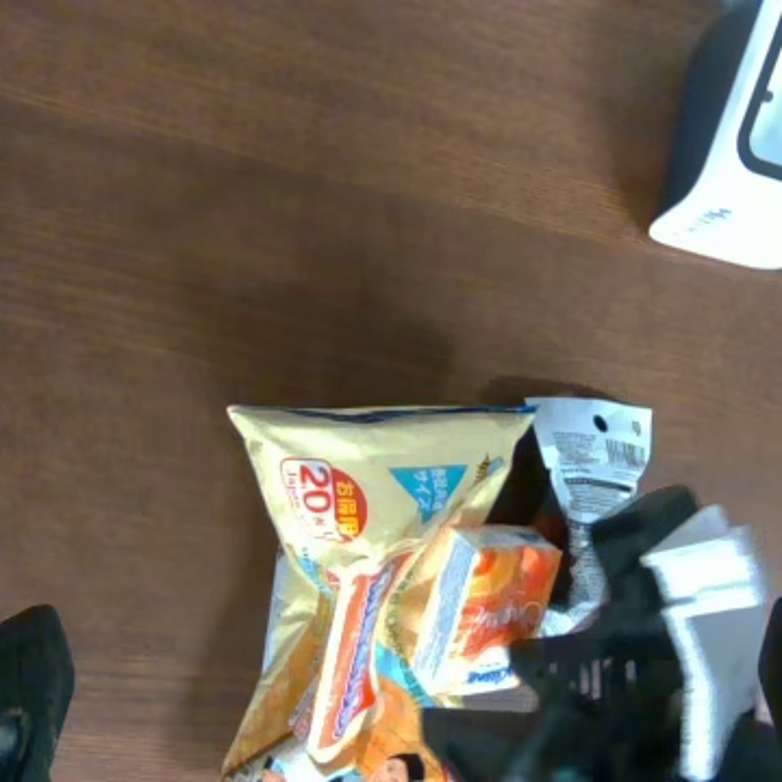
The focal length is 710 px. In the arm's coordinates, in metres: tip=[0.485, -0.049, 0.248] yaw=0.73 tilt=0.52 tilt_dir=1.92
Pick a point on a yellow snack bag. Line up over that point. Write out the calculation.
Yellow snack bag: pixel (383, 474)
Going straight down, the gripper lands at: (320, 490)
Offset right in the picture ≈ 0.025 m
Offset up in the picture ≈ 0.006 m
Picture right, in the arm's axes = (cos(yaw), sin(yaw)) = (cos(0.73), sin(0.73)) = (0.745, 0.667)
Picture up, in the arm's axes = (-sin(yaw), cos(yaw)) = (-0.667, 0.745)
Move = offset right × picture right + offset up × picture up = 0.025 × (0.745, 0.667) + 0.006 × (-0.667, 0.745) = (0.015, 0.021) m
Goal = tip + move = (0.485, -0.049) + (0.015, 0.021) = (0.500, -0.028) m
Length of the move = √(0.015² + 0.021²) = 0.026 m
Lined up already (within 0.02 m)? 0.026 ≥ 0.02, so no
